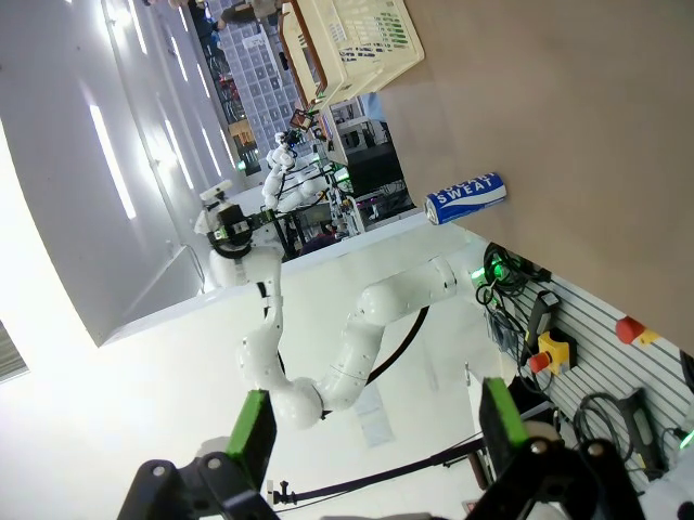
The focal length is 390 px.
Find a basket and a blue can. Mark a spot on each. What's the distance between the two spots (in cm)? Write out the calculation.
Basket: pixel (348, 48), depth: about 63.3 cm
Blue can: pixel (480, 192), depth: about 59.5 cm
Difference across the image: about 34.9 cm
Depth difference = 63.3 - 59.5 = 3.8 cm
Distance = sqrt(difference across the image^2 + depth difference^2) = sqrt(34.9^2 + 3.8^2) = 35.1 cm
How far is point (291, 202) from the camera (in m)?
3.13
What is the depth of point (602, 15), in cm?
25.4
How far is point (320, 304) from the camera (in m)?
2.03
